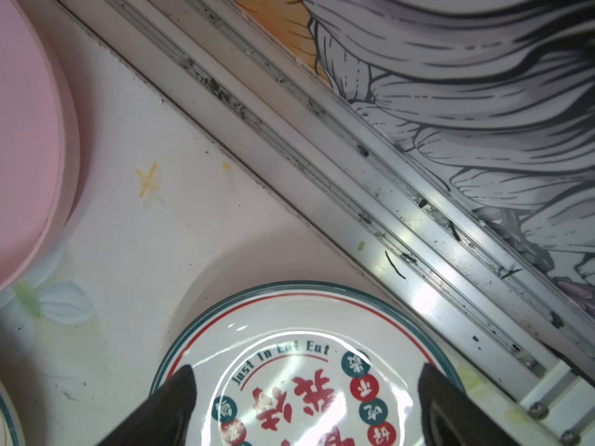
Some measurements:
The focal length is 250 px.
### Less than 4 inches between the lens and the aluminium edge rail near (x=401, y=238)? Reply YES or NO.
NO.

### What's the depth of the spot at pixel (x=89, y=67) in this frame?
Roughly 6.6 inches.

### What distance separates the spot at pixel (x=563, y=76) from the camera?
Roughly 3.0 inches.

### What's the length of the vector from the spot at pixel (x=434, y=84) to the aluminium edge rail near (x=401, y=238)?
Roughly 3.5 inches.

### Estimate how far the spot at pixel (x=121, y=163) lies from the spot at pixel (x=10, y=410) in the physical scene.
Roughly 6.4 inches.

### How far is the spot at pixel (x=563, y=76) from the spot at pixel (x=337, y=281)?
Roughly 5.0 inches.

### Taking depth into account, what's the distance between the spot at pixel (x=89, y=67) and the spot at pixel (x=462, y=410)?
Roughly 9.7 inches.

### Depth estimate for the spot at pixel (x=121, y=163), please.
Roughly 6.8 inches.

